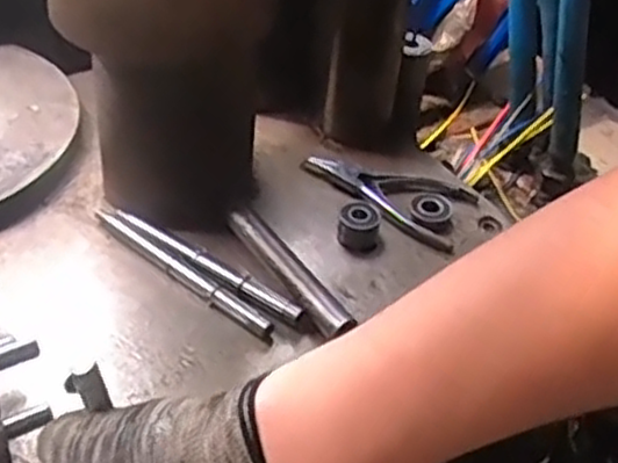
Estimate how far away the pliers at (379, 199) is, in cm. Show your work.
Opposite edges: (301, 167), (453, 245)
Real span across the view ≈ 13.4 cm
Span in pixels = √((453 - 301)² + (245 - 167)²) = 171 px
Focal length ≈ 840 px
Distance = focal length × real span / span in pixels = 840 × 13.4 / 171 = 65.8 cm
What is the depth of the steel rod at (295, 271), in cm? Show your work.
Opposite edges: (237, 210), (344, 333)
Real span across the view ≈ 11.1 cm
Span in pixels = √((344 - 237)² + (333 - 210)²) = 163 px
Distance = focal length × real span / span in pixels = 840 × 11.1 / 163 = 57.2 cm
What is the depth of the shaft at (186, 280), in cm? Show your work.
Opposite edges: (96, 210), (271, 336)
Real span across the view ≈ 14.7 cm
Span in pixels = √((271 - 96)² + (336 - 210)²) = 216 px
Distance = focal length × real span / span in pixels = 840 × 14.7 / 216 = 57.2 cm
